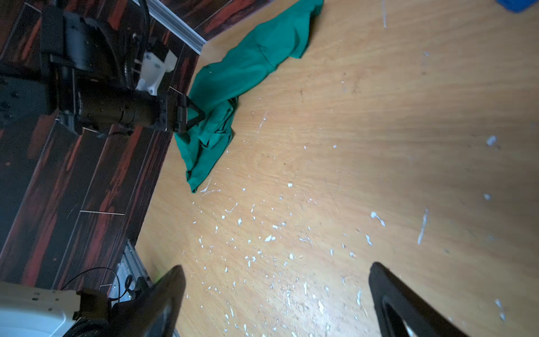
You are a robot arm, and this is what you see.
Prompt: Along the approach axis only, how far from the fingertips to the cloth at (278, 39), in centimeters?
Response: Approximately 37.1 cm

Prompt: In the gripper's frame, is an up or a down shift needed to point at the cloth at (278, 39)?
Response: Up

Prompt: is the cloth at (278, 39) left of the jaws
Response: No

